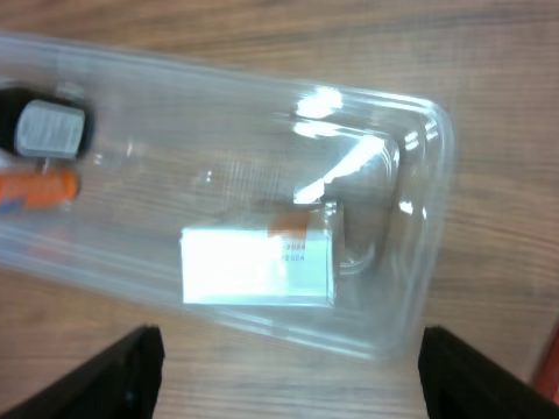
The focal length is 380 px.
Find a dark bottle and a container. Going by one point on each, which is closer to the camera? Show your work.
Dark bottle: at (36, 123), depth ≈ 26.2 cm
Container: at (220, 141), depth ≈ 30.0 cm
Depths: 26.2 < 30.0
Closer to the camera: dark bottle
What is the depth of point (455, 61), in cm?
26.5
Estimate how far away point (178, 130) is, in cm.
30.5
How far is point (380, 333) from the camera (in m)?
0.292
